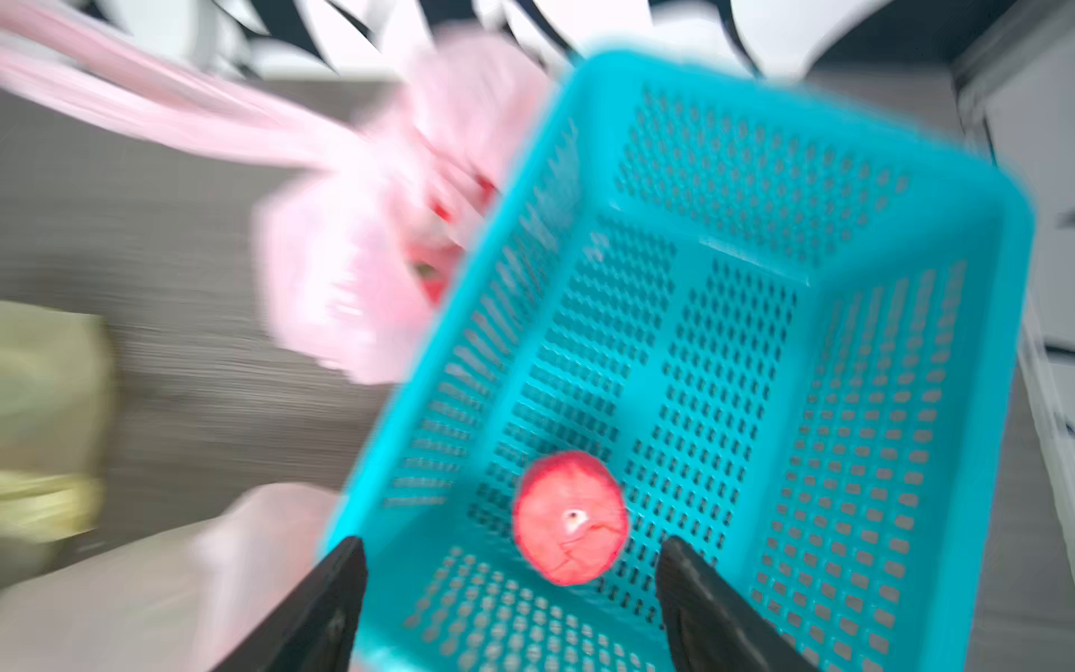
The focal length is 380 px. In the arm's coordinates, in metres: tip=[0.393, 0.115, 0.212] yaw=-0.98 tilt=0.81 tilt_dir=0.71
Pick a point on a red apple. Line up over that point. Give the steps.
Red apple: pixel (570, 518)
Going straight down, the gripper lands at: (552, 512)
Error right in the image ≈ 0.010 m
Error up in the image ≈ -0.003 m
Image right, in the arm's axes = (cos(yaw), sin(yaw)) = (cos(-0.98), sin(-0.98)) = (0.557, -0.830)
Image up, in the arm's axes = (-sin(yaw), cos(yaw)) = (0.830, 0.557)
Move = error right × image right + error up × image up = 0.010 × (0.557, -0.830) + (-0.003) × (0.830, 0.557) = (0.003, -0.010) m
New position = tip + move = (0.393, 0.115) + (0.003, -0.010) = (0.396, 0.105) m
Distance to move = √(0.003² + (-0.010)²) = 0.010 m
Lined up to begin with (within 0.02 m)? 0.010 < 0.02, so yes
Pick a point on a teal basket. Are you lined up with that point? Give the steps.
Teal basket: pixel (872, 303)
Going straight down, the gripper lands at: (552, 512)
Error right in the image ≈ 0.220 m
Error up in the image ≈ 0.125 m
Image right, in the arm's axes = (cos(yaw), sin(yaw)) = (cos(-0.98), sin(-0.98)) = (0.557, -0.830)
Image up, in the arm's axes = (-sin(yaw), cos(yaw)) = (0.830, 0.557)
Move = error right × image right + error up × image up = 0.220 × (0.557, -0.830) + 0.125 × (0.830, 0.557) = (0.226, -0.113) m
New position = tip + move = (0.393, 0.115) + (0.226, -0.113) = (0.619, 0.002) m
Distance to move = √(0.226² + (-0.113)²) = 0.253 m
Lined up (within 0.02 m)? 0.253 ≥ 0.02, so no
